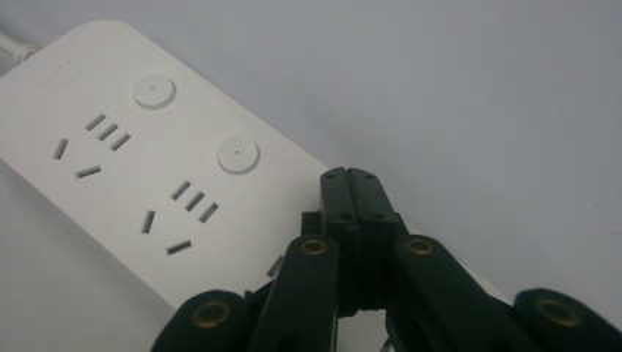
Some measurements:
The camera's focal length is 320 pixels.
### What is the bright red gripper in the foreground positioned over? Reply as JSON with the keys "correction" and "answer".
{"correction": "The gripper is black, not bright red.", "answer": "a white power strip"}

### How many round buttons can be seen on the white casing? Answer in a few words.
Two round buttons.

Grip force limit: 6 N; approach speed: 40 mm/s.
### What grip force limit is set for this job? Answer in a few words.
6 N

### Along the viewing direction, how far away is the point at column 188, row 179 (centimetres)? Return JSON.
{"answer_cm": 10.9}

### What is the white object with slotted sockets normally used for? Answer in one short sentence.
It is used to supply mains power to several electrical devices at once.

### Can you measure the point at column 477, row 34 to the round switch buttons near column 238, row 154 (centimetres)? Return JSON.
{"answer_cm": 16.3}

### Distance between the point at column 527, row 122 and the point at column 56, row 238 please
Use centimetres. Return JSON.
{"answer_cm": 22.8}

